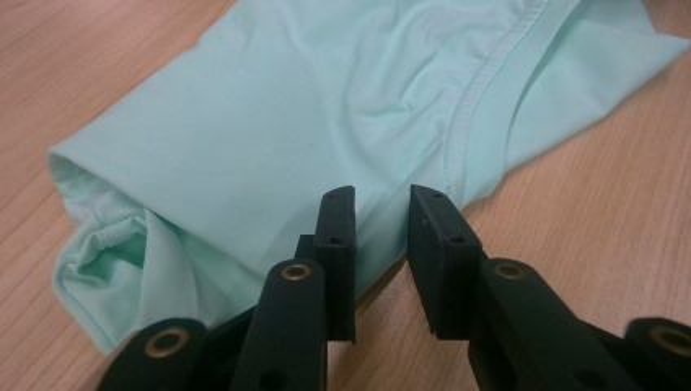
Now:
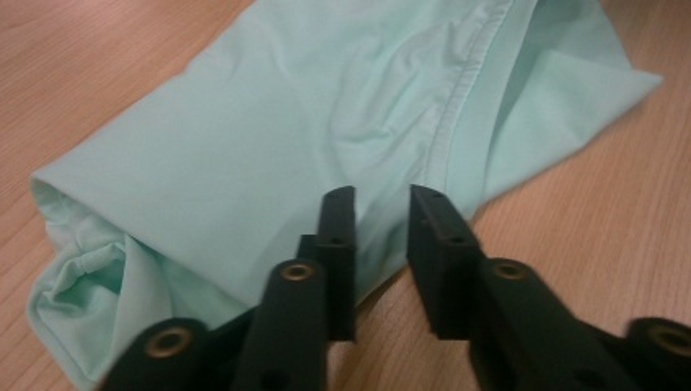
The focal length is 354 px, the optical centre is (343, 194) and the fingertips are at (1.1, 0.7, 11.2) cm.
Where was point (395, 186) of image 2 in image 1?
[414, 161]
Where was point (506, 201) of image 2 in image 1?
[526, 171]
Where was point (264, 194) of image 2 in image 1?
[279, 170]
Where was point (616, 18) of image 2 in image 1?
out of view
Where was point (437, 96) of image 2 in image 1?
[460, 71]
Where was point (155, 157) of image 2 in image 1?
[169, 132]
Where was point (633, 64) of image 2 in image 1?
[657, 29]
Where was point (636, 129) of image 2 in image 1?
[661, 96]
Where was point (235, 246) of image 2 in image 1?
[251, 222]
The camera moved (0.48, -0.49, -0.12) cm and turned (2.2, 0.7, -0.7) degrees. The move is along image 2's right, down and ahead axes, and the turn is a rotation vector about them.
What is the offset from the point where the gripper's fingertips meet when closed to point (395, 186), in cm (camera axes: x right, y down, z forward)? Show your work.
In image 1: (414, 161)
Lens distortion: small
With the camera's turn undone = (414, 161) rotated by (-2.2, -0.7, 0.7) degrees = (410, 176)
Disparity in x = 410 - 395 = 15 px
Pixels from centre = 410 - 343 = 67 px
Depth = (focal length * move right - pixels from centre * move ahead) / disparity = (354 * 0.48 - 67 * (-0.12)) / 15 = (169.92 - (-8.04)) / 15 = 177.96 / 15 = 11.9 cm
Right of the camera = (x - centre x) * depth / focal length = (395 - 343) * 11.9 / 354 = 1.7 cm
Down from the camera = (y - centre y) * depth / focal length = (186 - 194) * 11.9 / 354 = -0.3 cm
Offset = (right, down, depth) - fingertips = (1.7, -0.3, 11.9) - (1.1, 0.7, 11.2) = (0.6, -1.0, 0.7) cm
Between the fingers? maybe
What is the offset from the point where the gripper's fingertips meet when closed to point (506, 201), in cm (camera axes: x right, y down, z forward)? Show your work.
In image 1: (526, 171)
Lens distortion: small, but the shift is too small to rely on once the turn is undone
Depth ~ 12.8 cm
Right of the camera = (x - centre x) * depth / focal length = (506 - 343) * 12.8 / 354 = 5.9 cm
Down from the camera = (y - centre y) * depth / focal length = (201 - 194) * 12.8 / 354 = 0.3 cm
Offset = (right, down, depth) - fingertips = (5.9, 0.3, 12.8) - (1.1, 0.7, 11.2) = (4.8, -0.4, 1.6) cm
Between the fingers? no
